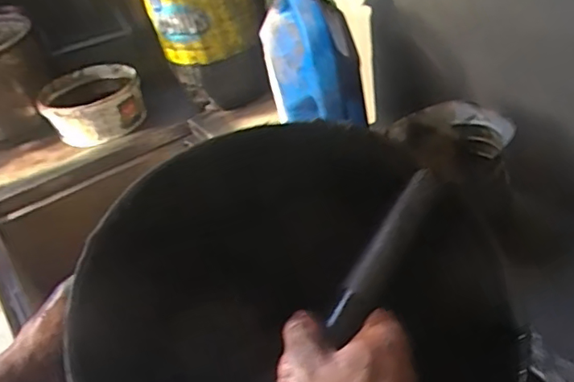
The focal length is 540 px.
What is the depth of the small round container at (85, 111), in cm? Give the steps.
Opposite edges: (41, 115), (140, 78)
Real size ≈ 21.8 cm
Size in the image = √((140 − 41)² + (115 − 78)²) = 106 px
Distance = focal length × real size ÷ size in the image = 540 × 21.8 ÷ 106 = 111.1 cm
